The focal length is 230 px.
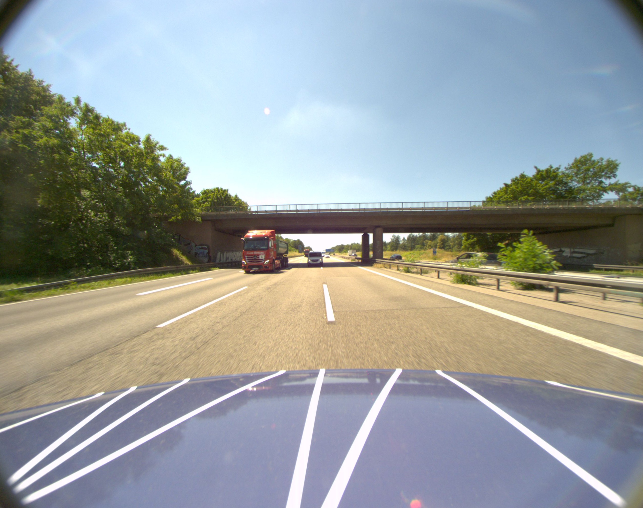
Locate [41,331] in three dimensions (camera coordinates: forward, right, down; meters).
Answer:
(5.26, -6.57, 1.74)

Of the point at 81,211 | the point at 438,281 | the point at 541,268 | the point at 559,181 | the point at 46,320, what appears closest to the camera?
the point at 46,320

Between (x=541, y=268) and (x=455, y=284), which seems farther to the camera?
(x=455, y=284)

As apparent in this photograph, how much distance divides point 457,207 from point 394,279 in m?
17.9

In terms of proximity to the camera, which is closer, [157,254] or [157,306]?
[157,306]

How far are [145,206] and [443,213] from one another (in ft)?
103

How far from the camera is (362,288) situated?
10.5 m

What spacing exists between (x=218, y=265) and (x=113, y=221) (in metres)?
10.4

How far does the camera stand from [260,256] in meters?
18.7

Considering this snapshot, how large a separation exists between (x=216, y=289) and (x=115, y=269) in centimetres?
1412

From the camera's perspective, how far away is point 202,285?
1273 cm

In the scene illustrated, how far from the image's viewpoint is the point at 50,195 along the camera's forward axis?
1434cm

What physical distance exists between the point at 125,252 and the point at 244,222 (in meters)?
12.7

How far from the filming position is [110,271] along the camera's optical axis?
57.4 feet

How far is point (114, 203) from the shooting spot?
17328 mm

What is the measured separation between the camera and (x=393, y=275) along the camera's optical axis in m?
15.2

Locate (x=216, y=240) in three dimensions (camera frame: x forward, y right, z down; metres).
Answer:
(29.83, -14.04, -2.09)

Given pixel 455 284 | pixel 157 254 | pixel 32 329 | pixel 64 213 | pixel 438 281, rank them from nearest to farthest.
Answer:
pixel 32 329 < pixel 455 284 < pixel 438 281 < pixel 64 213 < pixel 157 254

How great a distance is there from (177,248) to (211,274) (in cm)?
678

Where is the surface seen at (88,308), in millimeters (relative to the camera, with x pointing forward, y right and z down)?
(7472, -7755, 1730)

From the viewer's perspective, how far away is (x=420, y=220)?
88.5 ft

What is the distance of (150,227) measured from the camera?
25015mm

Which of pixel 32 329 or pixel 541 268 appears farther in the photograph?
pixel 541 268
